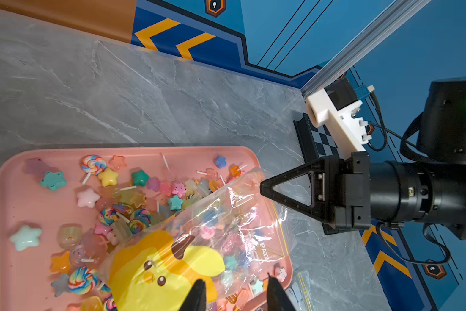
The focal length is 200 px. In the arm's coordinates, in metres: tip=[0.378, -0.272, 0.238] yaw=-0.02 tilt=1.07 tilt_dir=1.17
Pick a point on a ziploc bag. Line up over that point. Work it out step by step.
Ziploc bag: at (225, 240)
Where the gripper would land: (173, 289)
Error right in the picture ~ 0.045 m
Error up in the picture ~ 0.041 m
Picture right, in the arm's axes = (cos(yaw), sin(yaw)) = (cos(-0.02), sin(-0.02)) = (1.000, -0.020)
Picture up, in the arm's axes = (-sin(yaw), cos(yaw)) = (0.020, 1.000)
Move = error right * picture right + error up * picture up = 0.045 * (1.000, -0.020) + 0.041 * (0.020, 1.000) = (0.046, 0.040) m
New position = tip + move = (0.378, -0.272) + (0.046, 0.040) = (0.424, -0.232) m
Distance to move = sqrt(0.046**2 + 0.040**2) = 0.061 m
Already lined up (within 0.02 m)? 0.061 >= 0.02, so no
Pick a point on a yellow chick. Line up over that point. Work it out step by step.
Yellow chick: at (157, 268)
Where the gripper would land: (173, 289)
Error right in the picture ~ -0.014 m
Error up in the picture ~ 0.015 m
Picture right, in the arm's axes = (cos(yaw), sin(yaw)) = (cos(-0.02), sin(-0.02)) = (1.000, -0.020)
Picture up, in the arm's axes = (-sin(yaw), cos(yaw)) = (0.020, 1.000)
Move = error right * picture right + error up * picture up = -0.014 * (1.000, -0.020) + 0.015 * (0.020, 1.000) = (-0.014, 0.015) m
New position = tip + move = (0.378, -0.272) + (-0.014, 0.015) = (0.364, -0.257) m
Distance to move = sqrt((-0.014)**2 + 0.015**2) = 0.021 m
Already lined up (within 0.02 m)? 0.021 >= 0.02, so no
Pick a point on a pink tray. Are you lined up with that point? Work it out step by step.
Pink tray: at (27, 204)
Where the gripper would land: (173, 289)
Error right in the picture ~ -0.139 m
Error up in the picture ~ 0.079 m
Picture right, in the arm's axes = (cos(yaw), sin(yaw)) = (cos(-0.02), sin(-0.02)) = (1.000, -0.020)
Picture up, in the arm's axes = (-sin(yaw), cos(yaw)) = (0.020, 1.000)
Move = error right * picture right + error up * picture up = -0.139 * (1.000, -0.020) + 0.079 * (0.020, 1.000) = (-0.137, 0.082) m
New position = tip + move = (0.378, -0.272) + (-0.137, 0.082) = (0.241, -0.190) m
Distance to move = sqrt((-0.137)**2 + 0.082**2) = 0.160 m
Lined up (within 0.02 m)? 0.160 >= 0.02, so no
